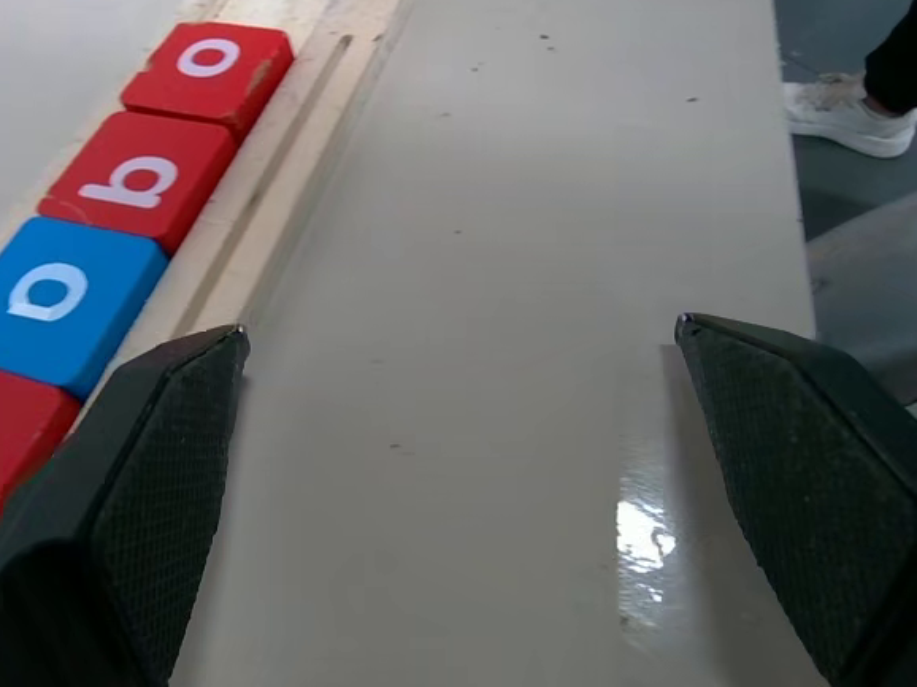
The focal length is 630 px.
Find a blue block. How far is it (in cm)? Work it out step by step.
Pixel: (48, 314)
Edge pixels: (9, 370), (94, 229)
Apparent size = √((94 - 9)² + (370 - 229)²) = 165 px
True size ≈ 3.0 cm
Distance from the camera = focal length · true size / apparent size = 630 · 3.0 / 165 = 11.5 cm
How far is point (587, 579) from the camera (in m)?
0.09
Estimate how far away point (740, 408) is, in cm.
8.4
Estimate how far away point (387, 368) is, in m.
0.11
